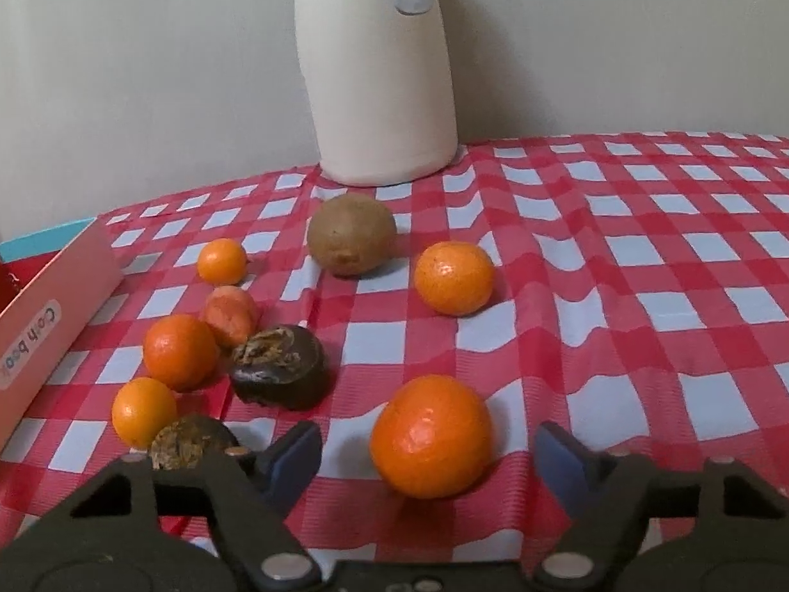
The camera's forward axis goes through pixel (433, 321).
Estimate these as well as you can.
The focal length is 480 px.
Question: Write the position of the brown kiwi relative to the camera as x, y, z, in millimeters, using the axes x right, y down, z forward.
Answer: (-42, -44, 253)

